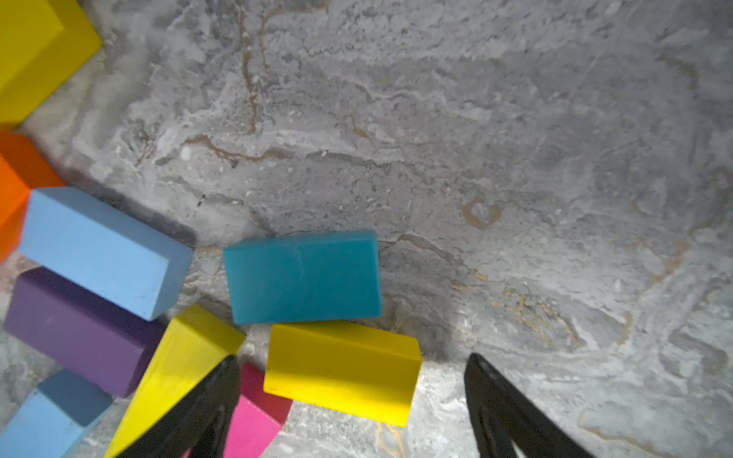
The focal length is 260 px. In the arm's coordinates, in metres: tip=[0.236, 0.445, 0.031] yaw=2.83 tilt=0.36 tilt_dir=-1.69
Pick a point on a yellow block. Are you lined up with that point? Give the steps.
Yellow block: pixel (343, 367)
Spot straight below the gripper: (357, 361)
Gap right in the image ≈ -0.005 m
Gap up in the image ≈ -0.003 m
Image right, in the arm's axes = (cos(yaw), sin(yaw)) = (cos(2.83), sin(2.83)) = (-0.952, 0.307)
Image up, in the arm's axes = (-sin(yaw), cos(yaw)) = (-0.307, -0.952)
Move = gap right × image right + gap up × image up = -0.005 × (-0.952, 0.307) + (-0.003) × (-0.307, -0.952) = (0.006, 0.001) m
Target = tip + move = (0.236, 0.445) + (0.006, 0.001) = (0.242, 0.446) m
Distance to move = √(0.006² + 0.001²) = 0.006 m
Lined up (within 0.02 m)? 0.006 < 0.02, so yes
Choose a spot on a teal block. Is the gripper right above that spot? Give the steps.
Teal block: pixel (304, 278)
Spot straight below the gripper: (357, 361)
Gap right in the image ≈ -0.020 m
Gap up in the image ≈ 0.030 m
Image right, in the arm's axes = (cos(yaw), sin(yaw)) = (cos(2.83), sin(2.83)) = (-0.952, 0.307)
Image up, in the arm's axes = (-sin(yaw), cos(yaw)) = (-0.307, -0.952)
Move = gap right × image right + gap up × image up = -0.020 × (-0.952, 0.307) + 0.030 × (-0.307, -0.952) = (0.010, -0.035) m
Target = tip + move = (0.236, 0.445) + (0.010, -0.035) = (0.246, 0.410) m
Distance to move = √(0.010² + (-0.035)²) = 0.036 m
Lined up (within 0.02 m)? 0.036 ≥ 0.02, so no
